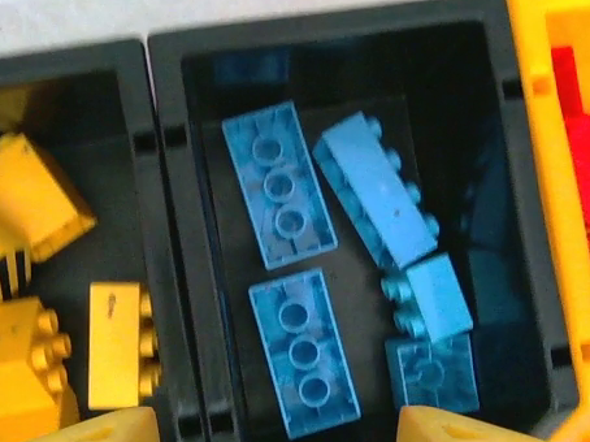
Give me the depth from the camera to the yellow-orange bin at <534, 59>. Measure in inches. 6.8 in.
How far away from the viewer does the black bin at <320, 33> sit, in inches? 6.5 in.
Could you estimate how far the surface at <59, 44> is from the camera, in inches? 9.2 in.
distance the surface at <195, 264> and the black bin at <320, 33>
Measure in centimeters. 8.4 cm.
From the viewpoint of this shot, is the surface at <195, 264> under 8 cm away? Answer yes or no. No.
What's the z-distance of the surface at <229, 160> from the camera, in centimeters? 23.2 cm.
